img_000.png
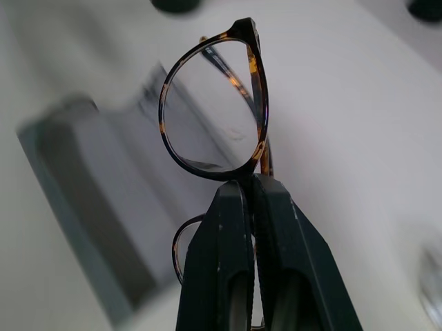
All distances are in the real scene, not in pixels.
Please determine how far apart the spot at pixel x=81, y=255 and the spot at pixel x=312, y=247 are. 164 mm
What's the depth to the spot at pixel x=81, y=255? 175 mm
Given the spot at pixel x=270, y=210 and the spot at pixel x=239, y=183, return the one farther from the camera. the spot at pixel x=239, y=183
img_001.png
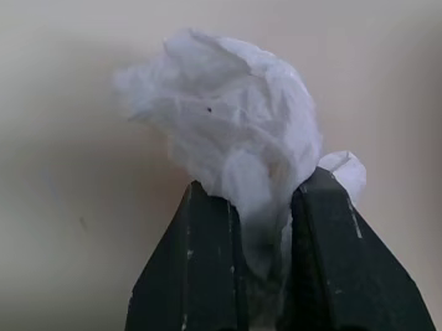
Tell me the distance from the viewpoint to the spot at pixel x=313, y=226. 69 mm
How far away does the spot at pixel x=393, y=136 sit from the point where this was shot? 133 mm
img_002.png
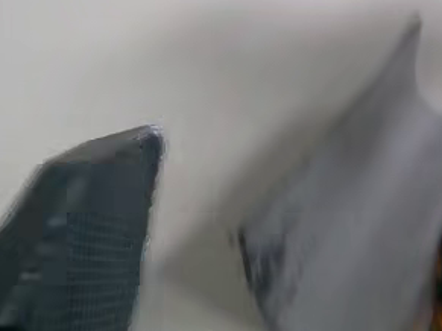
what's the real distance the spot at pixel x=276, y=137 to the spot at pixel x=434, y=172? 72 mm
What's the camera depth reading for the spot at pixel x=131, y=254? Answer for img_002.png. 90 mm
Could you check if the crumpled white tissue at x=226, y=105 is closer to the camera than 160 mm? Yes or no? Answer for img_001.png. yes
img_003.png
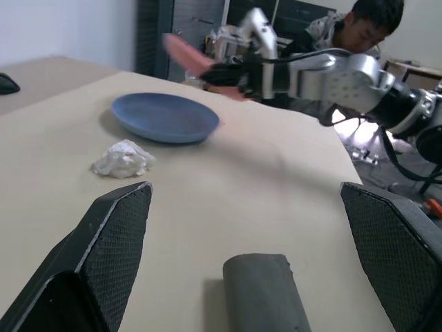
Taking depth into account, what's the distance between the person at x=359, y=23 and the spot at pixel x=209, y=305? 1110 mm
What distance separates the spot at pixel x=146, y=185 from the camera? 96 mm
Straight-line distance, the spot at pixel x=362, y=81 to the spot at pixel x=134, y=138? 333 mm
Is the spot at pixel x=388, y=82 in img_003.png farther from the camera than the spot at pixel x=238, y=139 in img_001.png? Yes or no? yes
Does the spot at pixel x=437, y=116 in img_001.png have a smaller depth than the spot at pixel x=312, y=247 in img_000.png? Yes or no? no
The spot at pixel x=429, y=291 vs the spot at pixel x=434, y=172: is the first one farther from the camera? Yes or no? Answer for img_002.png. no
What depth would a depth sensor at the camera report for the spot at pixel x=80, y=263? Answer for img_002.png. 74 mm
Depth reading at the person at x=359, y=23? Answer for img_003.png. 973 mm
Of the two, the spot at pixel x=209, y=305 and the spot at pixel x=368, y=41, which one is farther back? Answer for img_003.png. the spot at pixel x=368, y=41
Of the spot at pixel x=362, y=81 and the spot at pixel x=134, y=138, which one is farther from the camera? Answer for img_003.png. the spot at pixel x=134, y=138
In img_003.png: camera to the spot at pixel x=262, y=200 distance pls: 359 mm
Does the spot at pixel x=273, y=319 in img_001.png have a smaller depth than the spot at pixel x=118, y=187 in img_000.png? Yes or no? yes
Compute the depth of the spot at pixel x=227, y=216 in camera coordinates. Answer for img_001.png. 72 mm
